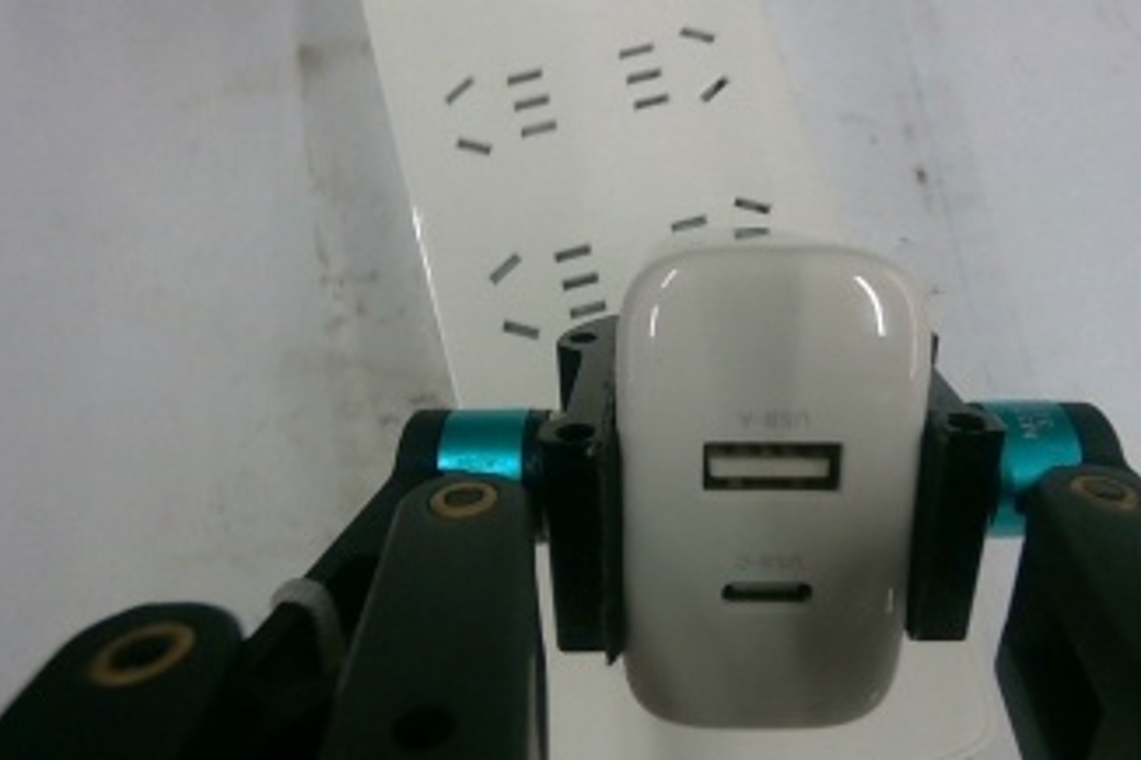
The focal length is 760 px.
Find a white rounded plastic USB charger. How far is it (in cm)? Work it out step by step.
Position in the image: (764, 481)
Opposite edges: (624, 481), (915, 481)
Size in the image = 915 − 624 = 291 px
Actual size ≈ 3.4 cm
Distance = focal length × actual size ÷ size in the image = 760 × 3.4 ÷ 291 = 8.9 cm
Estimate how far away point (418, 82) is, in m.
0.165
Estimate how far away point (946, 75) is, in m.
0.204
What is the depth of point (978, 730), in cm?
14.6
